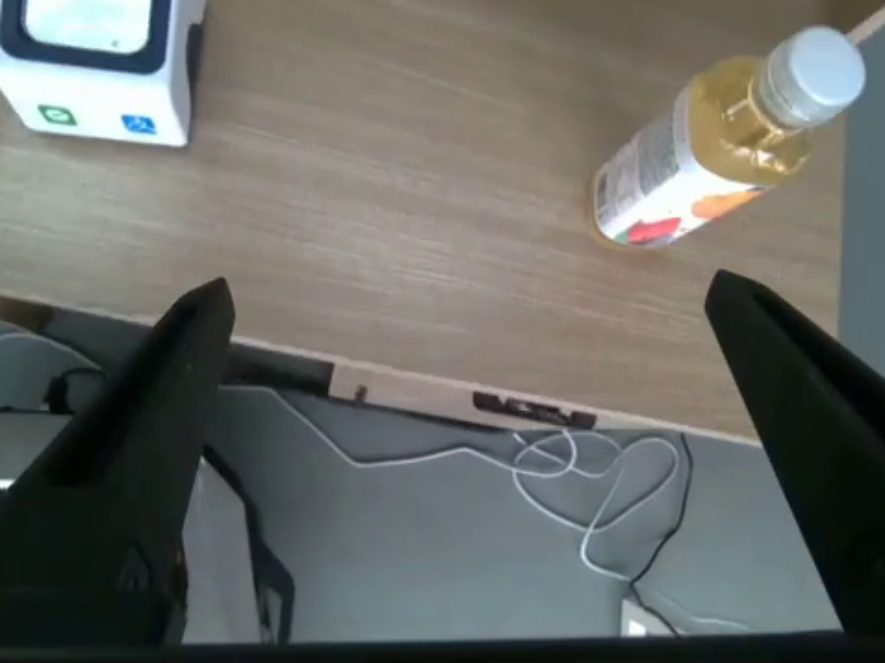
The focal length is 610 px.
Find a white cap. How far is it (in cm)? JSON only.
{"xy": [811, 80], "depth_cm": 26.8}
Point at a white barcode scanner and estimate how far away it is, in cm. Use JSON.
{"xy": [93, 51], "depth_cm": 32.8}
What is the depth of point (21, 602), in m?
0.061
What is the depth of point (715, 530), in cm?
121.0
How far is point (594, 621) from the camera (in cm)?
113.1
